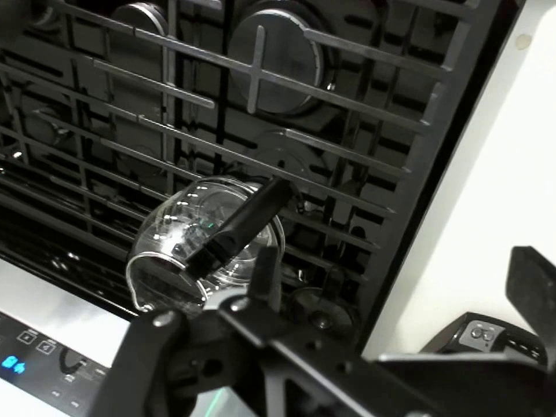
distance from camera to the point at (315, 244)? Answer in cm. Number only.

52.0

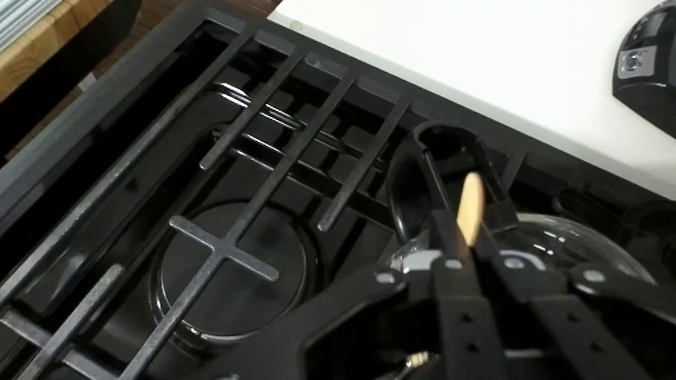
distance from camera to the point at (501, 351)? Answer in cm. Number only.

8.6

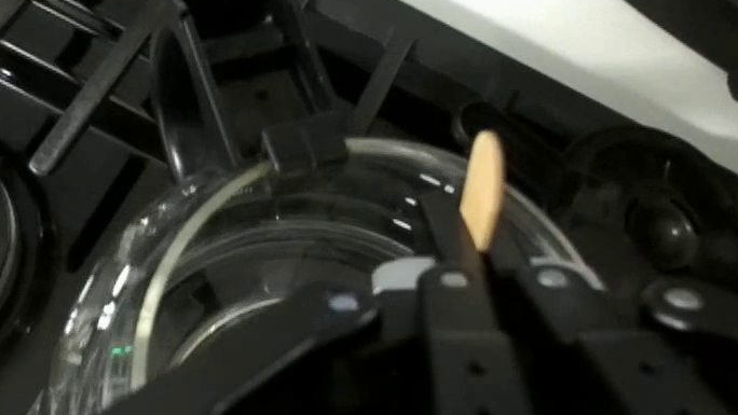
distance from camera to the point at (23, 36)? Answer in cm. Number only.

36.2

